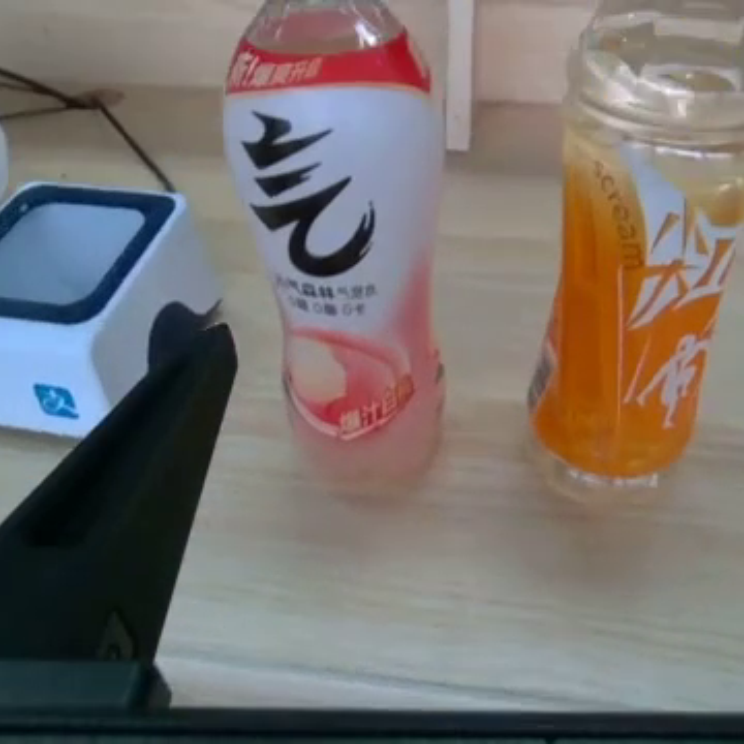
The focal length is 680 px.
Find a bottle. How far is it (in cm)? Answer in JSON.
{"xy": [333, 110], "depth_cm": 17.3}
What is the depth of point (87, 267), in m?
0.302
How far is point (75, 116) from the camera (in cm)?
57.0
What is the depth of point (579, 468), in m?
0.266
